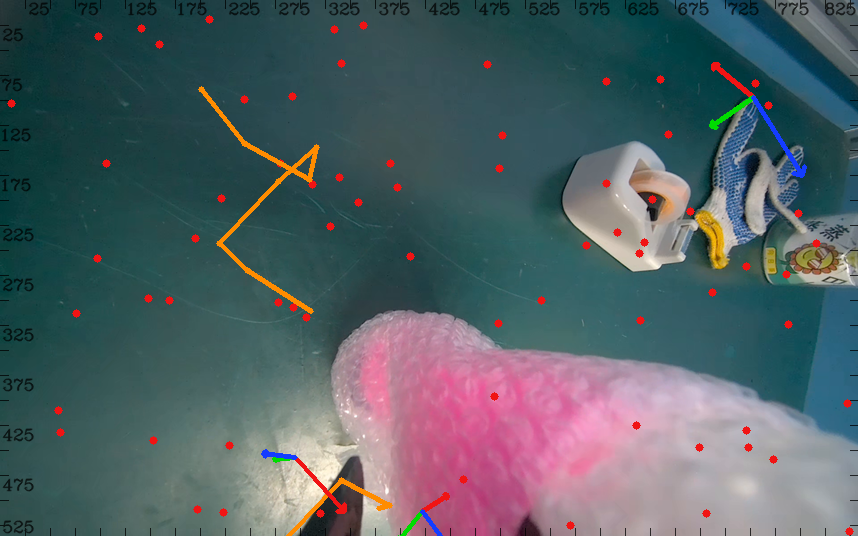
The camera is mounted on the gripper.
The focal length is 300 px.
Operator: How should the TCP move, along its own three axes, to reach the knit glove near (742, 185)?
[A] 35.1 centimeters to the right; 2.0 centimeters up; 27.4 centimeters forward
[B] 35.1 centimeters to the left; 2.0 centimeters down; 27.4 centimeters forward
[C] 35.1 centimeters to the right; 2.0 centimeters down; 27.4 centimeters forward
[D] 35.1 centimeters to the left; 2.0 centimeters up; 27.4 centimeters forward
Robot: A
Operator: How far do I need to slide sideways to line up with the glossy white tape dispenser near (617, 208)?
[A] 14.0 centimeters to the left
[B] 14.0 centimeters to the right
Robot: B
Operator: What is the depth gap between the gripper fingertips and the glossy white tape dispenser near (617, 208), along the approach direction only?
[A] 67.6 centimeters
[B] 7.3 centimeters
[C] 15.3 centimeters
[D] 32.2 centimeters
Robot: C
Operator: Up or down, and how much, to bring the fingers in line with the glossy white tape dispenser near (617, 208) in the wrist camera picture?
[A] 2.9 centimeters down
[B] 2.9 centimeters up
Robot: B
